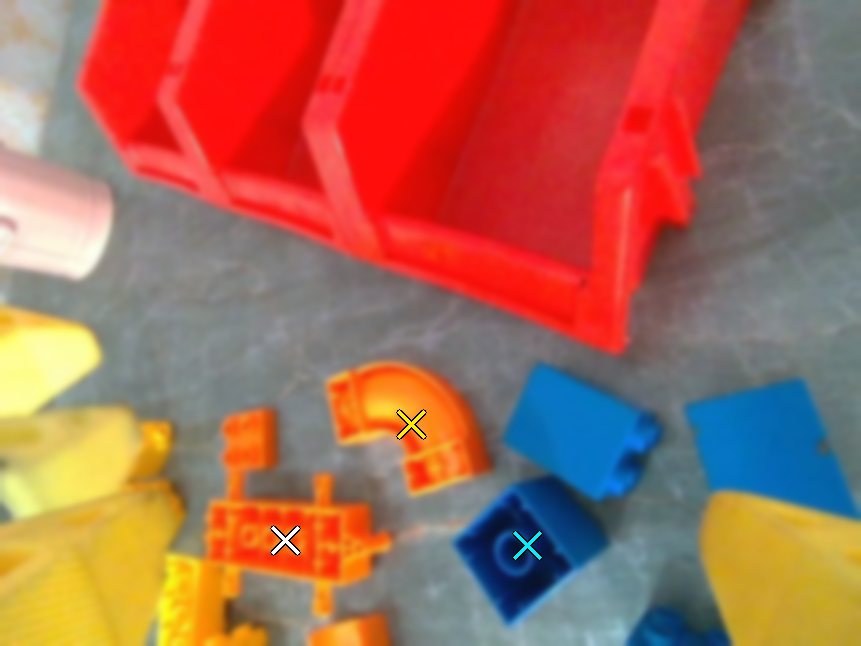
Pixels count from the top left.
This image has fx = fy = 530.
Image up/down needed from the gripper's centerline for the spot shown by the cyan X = down
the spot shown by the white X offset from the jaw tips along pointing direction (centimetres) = 10.9
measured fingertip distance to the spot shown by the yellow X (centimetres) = 14.0
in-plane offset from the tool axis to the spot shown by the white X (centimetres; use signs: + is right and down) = [-7.2, 13.1]
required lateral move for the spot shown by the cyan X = right
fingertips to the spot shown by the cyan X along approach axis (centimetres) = 5.0
